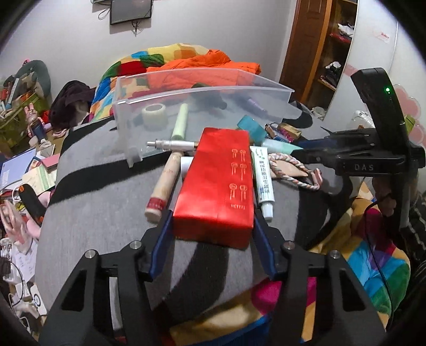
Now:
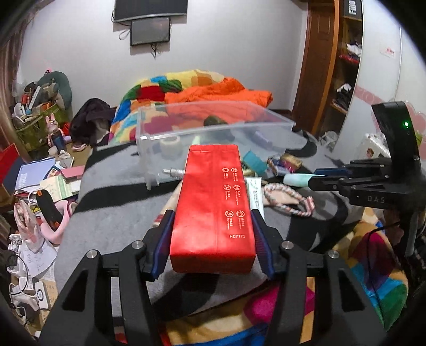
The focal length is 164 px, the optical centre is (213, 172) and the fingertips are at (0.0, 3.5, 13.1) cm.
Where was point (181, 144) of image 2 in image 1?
[167, 114]
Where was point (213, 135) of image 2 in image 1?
[202, 103]
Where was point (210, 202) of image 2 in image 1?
[216, 176]
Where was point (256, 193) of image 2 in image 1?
[263, 164]
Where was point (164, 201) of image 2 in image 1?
[151, 179]
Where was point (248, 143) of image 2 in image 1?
[240, 111]
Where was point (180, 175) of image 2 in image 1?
[167, 147]
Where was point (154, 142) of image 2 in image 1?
[135, 114]
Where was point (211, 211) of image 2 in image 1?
[216, 183]
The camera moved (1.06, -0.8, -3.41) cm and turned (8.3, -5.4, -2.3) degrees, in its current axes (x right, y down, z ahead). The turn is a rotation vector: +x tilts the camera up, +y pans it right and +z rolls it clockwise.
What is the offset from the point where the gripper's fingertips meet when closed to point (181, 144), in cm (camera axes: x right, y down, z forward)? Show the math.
Same point in image 1: (167, 114)
Lens distortion: small
Without the rotation = (167, 114) rotated by (-8.3, 5.4, 2.3) degrees = (187, 139)
Shift in x = 187 - 181 = 6 px, too small to triangulate
Estimated depth ~ 19.9 cm
Right of the camera = (x - centre x) * depth / focal length = (181 - 213) * 19.9 / 164 = -3.9 cm
Down from the camera = (y - centre y) * depth / focal length = (144 - 172) * 19.9 / 164 = -3.4 cm
From the fingertips = (right, down, depth) - fingertips = (-3.9, -3.4, 19.9) - (0.0, 3.5, 13.1) = (-3.9, -6.9, 6.8) cm
Between the fingers? no
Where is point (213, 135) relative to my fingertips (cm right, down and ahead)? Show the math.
Same point in image 1: (202, 103)
Lens distortion: too large to triangulate
Estimated depth ~ 21.0 cm
Right of the camera = (x - centre x) * depth / focal length = (213 - 213) * 21.0 / 164 = 0.0 cm
Down from the camera = (y - centre y) * depth / focal length = (135 - 172) * 21.0 / 164 = -4.7 cm
From the fingertips = (right, down, depth) - fingertips = (0.0, -4.7, 21.0) - (0.0, 3.5, 13.1) = (0.0, -8.2, 7.9) cm
Between the fingers? no
